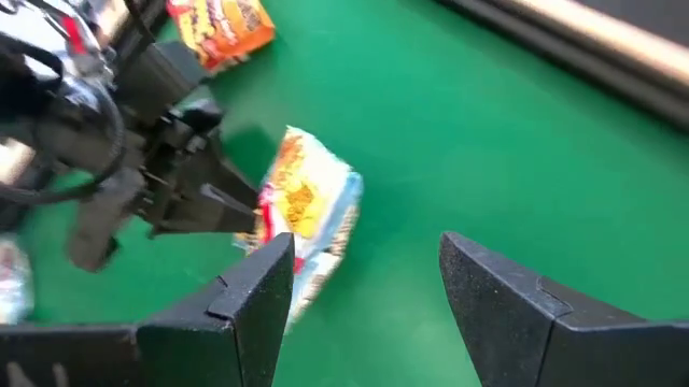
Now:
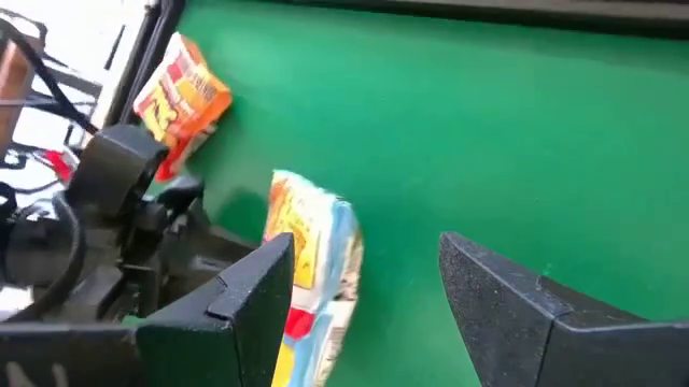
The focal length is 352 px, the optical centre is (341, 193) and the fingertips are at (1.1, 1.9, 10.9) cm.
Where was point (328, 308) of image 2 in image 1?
[318, 257]
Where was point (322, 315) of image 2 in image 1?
[311, 261]
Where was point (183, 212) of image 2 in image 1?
[202, 136]
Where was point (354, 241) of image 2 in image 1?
[353, 208]
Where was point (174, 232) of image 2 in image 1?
[190, 152]
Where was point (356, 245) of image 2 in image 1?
[354, 211]
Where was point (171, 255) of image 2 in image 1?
[186, 177]
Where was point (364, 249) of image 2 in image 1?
[359, 216]
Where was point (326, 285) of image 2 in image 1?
[321, 238]
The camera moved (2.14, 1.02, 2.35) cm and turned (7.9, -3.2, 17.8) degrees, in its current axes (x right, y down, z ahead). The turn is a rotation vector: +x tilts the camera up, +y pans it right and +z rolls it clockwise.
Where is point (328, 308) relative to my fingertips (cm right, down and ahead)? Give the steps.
In image 1: (318, 257)
Lens distortion: small
With the camera's turn undone = (318, 257) rotated by (-7.9, 3.2, -17.8) degrees = (366, 309)
Parallax in x = 366 - 328 = 38 px
Pixels from centre = 366 - 341 = 25 px
Depth = (focal length × move right - pixels from centre × move ahead) / parallax = (352 × 2.14 - 25 × 2.35) / 38 = (753.28 - 58.75) / 38 = 694.53 / 38 = 18.3 cm
Right of the camera = (x - centre x) × depth / focal length = (328 - 341) × 18.3 / 352 = -0.7 cm
Down from the camera = (y - centre y) × depth / focal length = (308 - 193) × 18.3 / 352 = 6.0 cm
Offset = (right, down, depth) - fingertips = (-0.7, 6.0, 18.3) - (1.1, 1.9, 10.9) = (-1.8, 4.1, 7.4) cm
Between the fingers? no
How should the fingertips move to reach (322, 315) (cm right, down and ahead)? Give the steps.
In image 1: (311, 261)
Lens distortion: small
With the camera's turn undone = (311, 261) rotated by (-7.9, 3.2, -17.8) degrees = (360, 315)
Parallax in x = 360 - 322 = 38 px
Pixels from centre = 360 - 341 = 19 px
Depth = (focal length × move right - pixels from centre × move ahead) / parallax = (352 × 2.14 - 19 × 2.35) / 38 = (753.28 - 44.65) / 38 = 708.63 / 38 = 18.6 cm
Right of the camera = (x - centre x) × depth / focal length = (322 - 341) × 18.6 / 352 = -1.0 cm
Down from the camera = (y - centre y) × depth / focal length = (315 - 193) × 18.6 / 352 = 6.4 cm
Offset = (right, down, depth) - fingertips = (-1.0, 6.4, 18.6) - (1.1, 1.9, 10.9) = (-2.1, 4.5, 7.7) cm
Between the fingers? no
